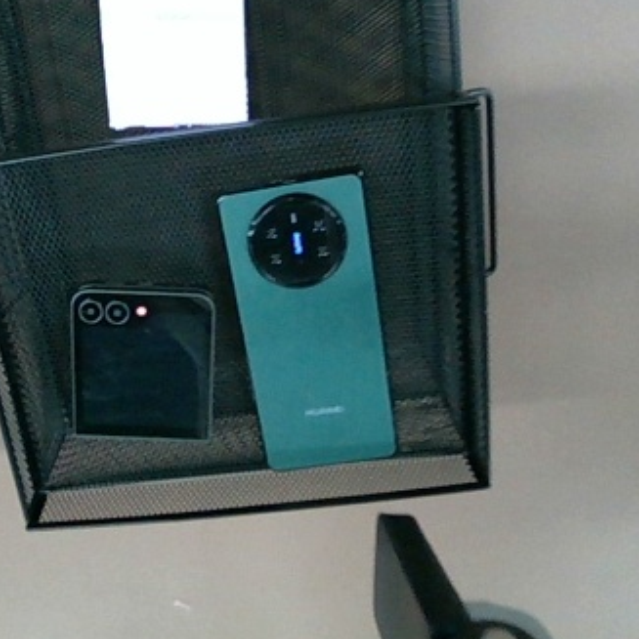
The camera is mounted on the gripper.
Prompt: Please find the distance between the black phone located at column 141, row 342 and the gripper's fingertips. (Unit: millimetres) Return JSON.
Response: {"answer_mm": 260}

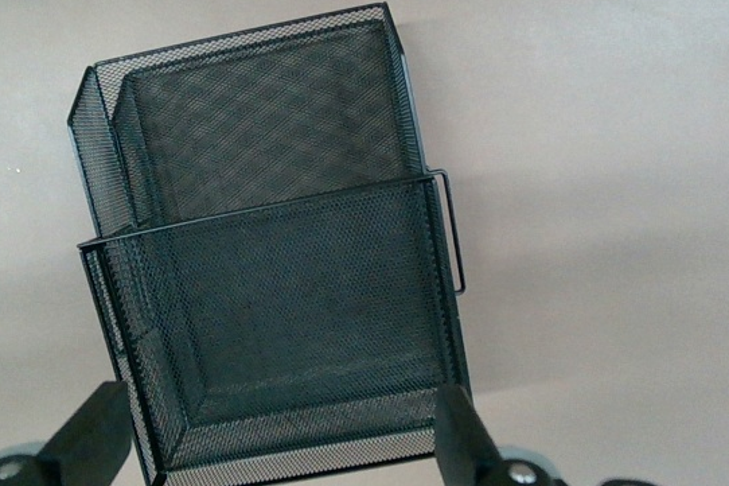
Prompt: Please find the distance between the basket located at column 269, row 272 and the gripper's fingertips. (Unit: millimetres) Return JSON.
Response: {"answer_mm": 345}

